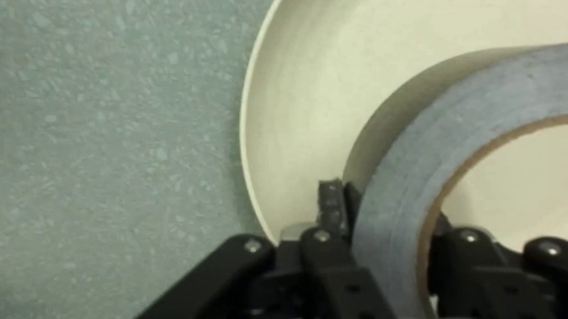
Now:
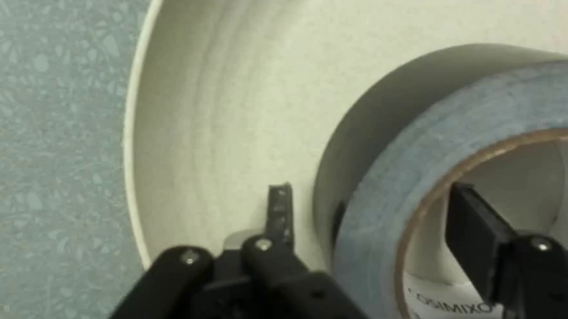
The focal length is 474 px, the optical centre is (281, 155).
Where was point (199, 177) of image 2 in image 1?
[280, 136]
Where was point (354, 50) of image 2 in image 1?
[387, 47]
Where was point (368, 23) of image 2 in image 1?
[397, 29]
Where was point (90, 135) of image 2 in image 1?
[203, 107]
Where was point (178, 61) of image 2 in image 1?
[273, 58]
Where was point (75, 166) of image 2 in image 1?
[191, 129]
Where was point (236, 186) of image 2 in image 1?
[303, 142]
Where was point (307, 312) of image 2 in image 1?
on the gripper
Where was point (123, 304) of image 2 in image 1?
on the gripper
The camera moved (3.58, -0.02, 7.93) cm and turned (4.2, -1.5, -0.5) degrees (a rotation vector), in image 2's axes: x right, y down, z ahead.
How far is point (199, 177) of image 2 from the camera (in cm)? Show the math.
Match in image 1: (280, 136)
Lens distortion: small
Corrected for the turn = (280, 136) rotated by (-4.2, 1.5, 0.5) degrees = (292, 171)
Shift in x = 292 - 199 = 93 px
Pixels from centre = 292 - 281 = 11 px
Depth = (focal length * move right - pixels from centre * move ahead) / shift = (474 * 3.58 - 11 * 7.93) / 93 = (1696.92 - 87.23) / 93 = 1609.69 / 93 = 17.3 cm
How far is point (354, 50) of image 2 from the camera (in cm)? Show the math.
Match in image 1: (387, 47)
Lens distortion: small
Corrected for the turn = (387, 47) rotated by (-4.2, 1.5, 0.5) degrees = (399, 83)
Shift in x = 399 - 354 = 45 px
Pixels from centre = 399 - 281 = 118 px
Depth = (focal length * move right - pixels from centre * move ahead) / shift = (474 * 3.58 - 118 * 7.93) / 45 = (1696.92 - 935.74) / 45 = 761.18 / 45 = 16.9 cm
